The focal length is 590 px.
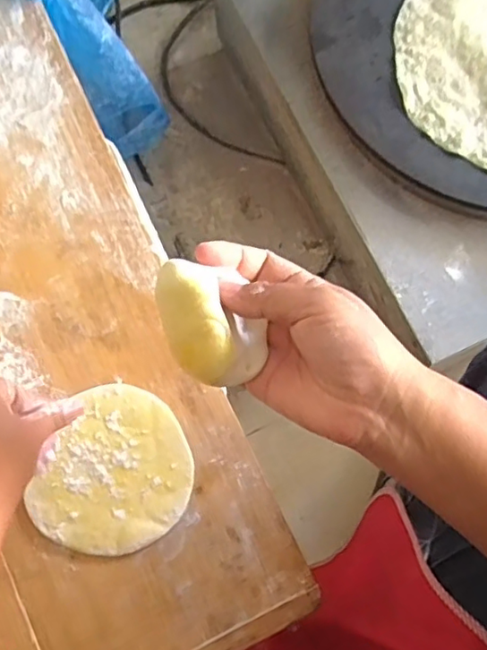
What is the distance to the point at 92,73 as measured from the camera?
811 millimetres

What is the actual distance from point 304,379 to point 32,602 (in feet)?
1.085

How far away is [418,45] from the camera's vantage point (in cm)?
77.2

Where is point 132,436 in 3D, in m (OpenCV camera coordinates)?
(-0.096, 0.099, 0.518)

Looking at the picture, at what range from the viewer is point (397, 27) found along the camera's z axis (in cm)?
78.7

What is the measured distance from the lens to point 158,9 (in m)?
1.078

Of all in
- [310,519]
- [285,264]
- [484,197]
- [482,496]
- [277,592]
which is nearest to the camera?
[482,496]

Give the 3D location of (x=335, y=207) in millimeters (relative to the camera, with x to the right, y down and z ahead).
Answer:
(119, -148, 766)

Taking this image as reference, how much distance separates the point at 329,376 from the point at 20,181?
437mm

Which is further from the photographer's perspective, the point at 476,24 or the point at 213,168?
the point at 213,168

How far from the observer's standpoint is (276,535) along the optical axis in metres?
0.491

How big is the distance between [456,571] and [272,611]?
15.7 centimetres

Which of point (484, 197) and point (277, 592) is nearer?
point (277, 592)

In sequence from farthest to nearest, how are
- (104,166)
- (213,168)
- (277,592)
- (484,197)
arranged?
(213,168), (484,197), (104,166), (277,592)

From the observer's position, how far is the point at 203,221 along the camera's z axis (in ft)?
3.048

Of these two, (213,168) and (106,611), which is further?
(213,168)

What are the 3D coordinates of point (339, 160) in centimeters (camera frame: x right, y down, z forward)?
(12.5, -20.7, 77.1)

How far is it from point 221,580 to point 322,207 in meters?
0.513

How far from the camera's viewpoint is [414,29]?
0.782 m

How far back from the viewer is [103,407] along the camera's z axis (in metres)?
0.527

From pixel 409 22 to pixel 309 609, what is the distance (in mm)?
715

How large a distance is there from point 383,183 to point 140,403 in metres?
0.430

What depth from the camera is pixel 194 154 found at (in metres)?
0.977
